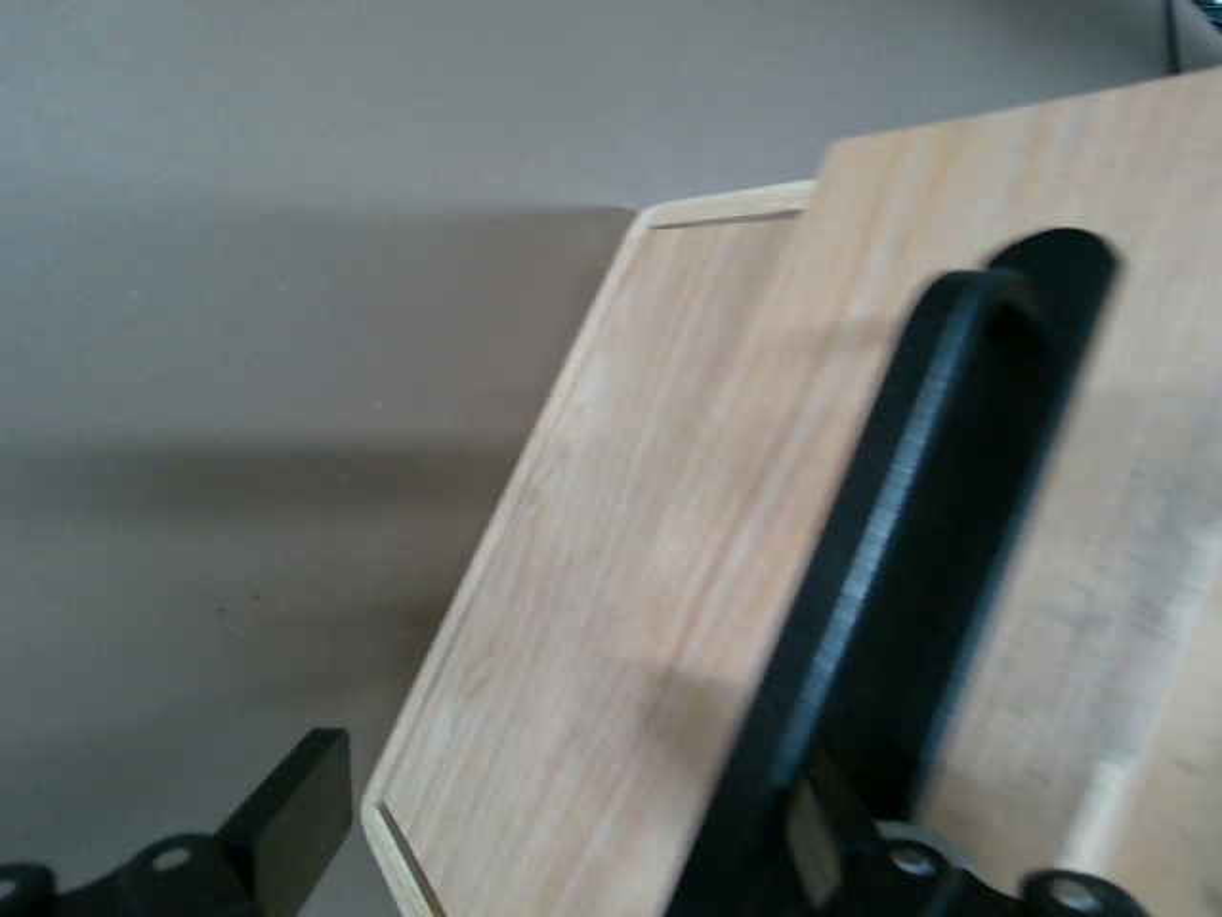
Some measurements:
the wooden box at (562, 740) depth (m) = 0.250
